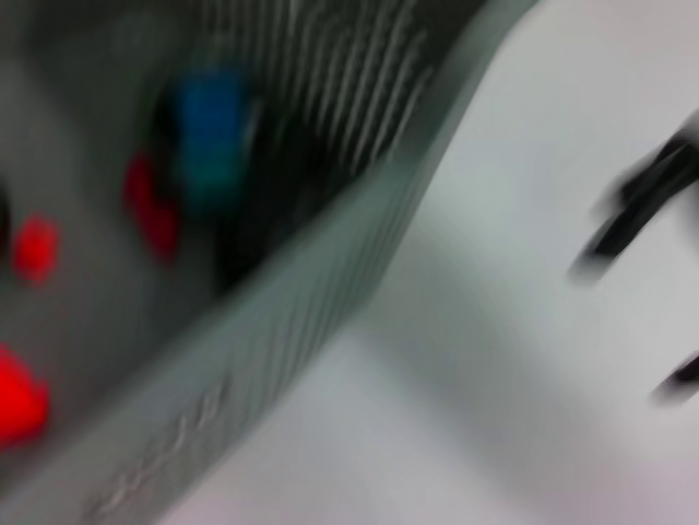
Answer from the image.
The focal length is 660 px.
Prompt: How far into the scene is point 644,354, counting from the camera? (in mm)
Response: I'd say 355mm.

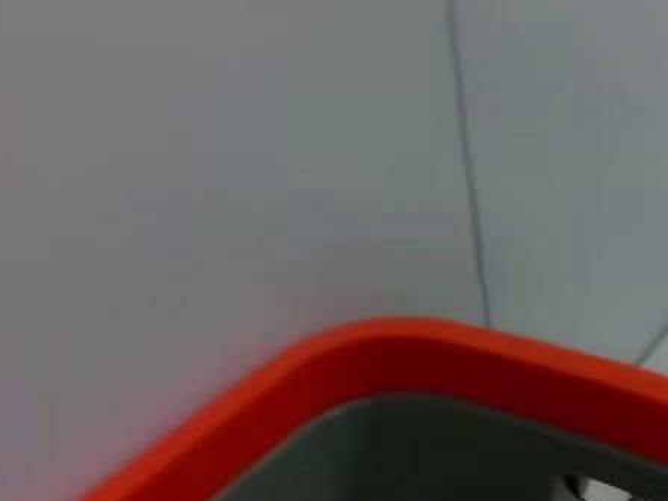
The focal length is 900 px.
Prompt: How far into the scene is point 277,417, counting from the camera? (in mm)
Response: I'd say 263mm.

